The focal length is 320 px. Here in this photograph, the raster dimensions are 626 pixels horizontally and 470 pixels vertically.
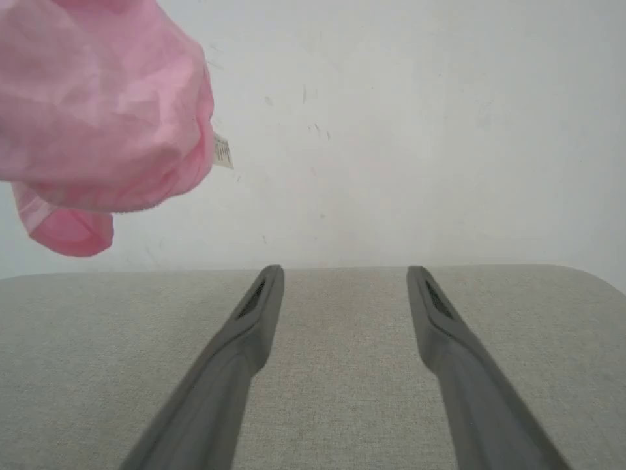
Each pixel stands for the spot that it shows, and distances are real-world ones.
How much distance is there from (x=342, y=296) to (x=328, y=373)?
131 mm

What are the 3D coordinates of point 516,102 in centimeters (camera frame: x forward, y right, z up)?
(48.7, 32.9, 21.6)

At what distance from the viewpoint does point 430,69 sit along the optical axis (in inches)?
19.32

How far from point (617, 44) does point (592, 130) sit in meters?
0.131

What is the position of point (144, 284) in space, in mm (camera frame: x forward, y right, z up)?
(509, -252, -75)

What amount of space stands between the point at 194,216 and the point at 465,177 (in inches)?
20.74

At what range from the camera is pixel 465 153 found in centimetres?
53.3

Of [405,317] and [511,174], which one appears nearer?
[405,317]

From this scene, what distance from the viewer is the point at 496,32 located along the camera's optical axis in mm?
454

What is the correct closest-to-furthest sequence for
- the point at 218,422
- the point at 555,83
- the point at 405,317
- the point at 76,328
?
the point at 218,422
the point at 405,317
the point at 76,328
the point at 555,83

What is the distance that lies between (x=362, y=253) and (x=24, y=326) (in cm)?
51.8

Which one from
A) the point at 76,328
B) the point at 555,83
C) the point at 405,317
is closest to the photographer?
the point at 405,317

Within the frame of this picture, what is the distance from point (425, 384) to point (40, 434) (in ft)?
1.060

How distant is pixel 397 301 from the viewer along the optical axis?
396 millimetres

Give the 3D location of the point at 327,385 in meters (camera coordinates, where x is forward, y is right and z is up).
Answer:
(0.284, 0.012, -0.133)

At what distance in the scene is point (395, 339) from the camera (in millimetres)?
327

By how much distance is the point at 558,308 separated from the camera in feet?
1.179

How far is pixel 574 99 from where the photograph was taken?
18.46 inches

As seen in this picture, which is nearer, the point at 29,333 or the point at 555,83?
the point at 29,333

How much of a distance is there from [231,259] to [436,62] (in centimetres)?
53.5

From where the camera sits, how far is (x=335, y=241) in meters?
0.646

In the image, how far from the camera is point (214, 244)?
695 mm
